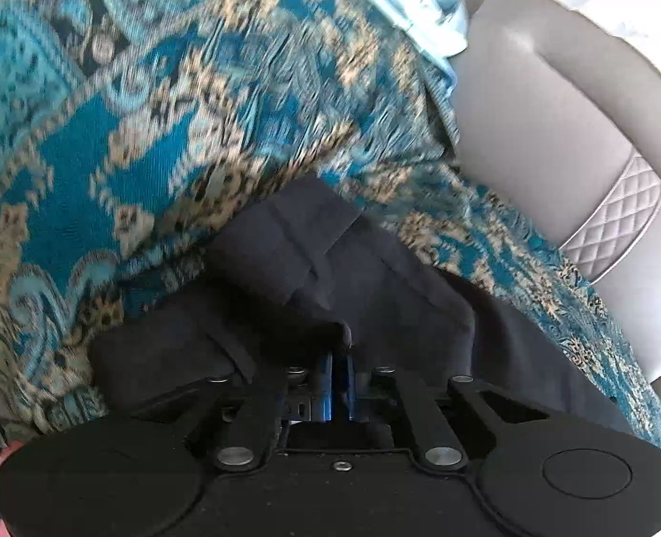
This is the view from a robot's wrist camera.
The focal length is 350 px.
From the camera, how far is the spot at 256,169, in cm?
It's about 20.8 cm away.

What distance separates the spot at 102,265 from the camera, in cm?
Around 13.5 cm.

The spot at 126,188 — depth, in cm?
14.1 cm, roughly.

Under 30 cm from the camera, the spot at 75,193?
Yes.

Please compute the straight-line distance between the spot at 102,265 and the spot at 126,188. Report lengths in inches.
About 1.5 in, straight-line.

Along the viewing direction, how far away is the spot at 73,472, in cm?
About 4.5 cm from the camera.

